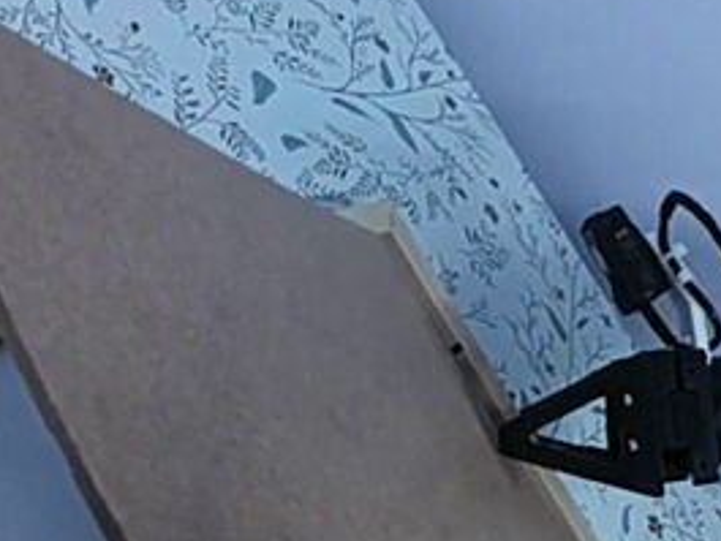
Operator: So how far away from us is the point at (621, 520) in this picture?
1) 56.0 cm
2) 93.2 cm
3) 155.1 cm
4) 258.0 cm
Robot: 1)
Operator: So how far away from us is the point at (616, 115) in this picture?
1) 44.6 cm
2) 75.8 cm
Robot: 2)
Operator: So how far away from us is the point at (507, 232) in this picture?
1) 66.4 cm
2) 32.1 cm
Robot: 1)
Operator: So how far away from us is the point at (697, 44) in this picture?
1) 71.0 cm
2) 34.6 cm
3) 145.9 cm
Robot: 1)
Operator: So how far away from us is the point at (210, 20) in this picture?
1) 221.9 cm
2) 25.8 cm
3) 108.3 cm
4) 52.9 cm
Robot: 4)
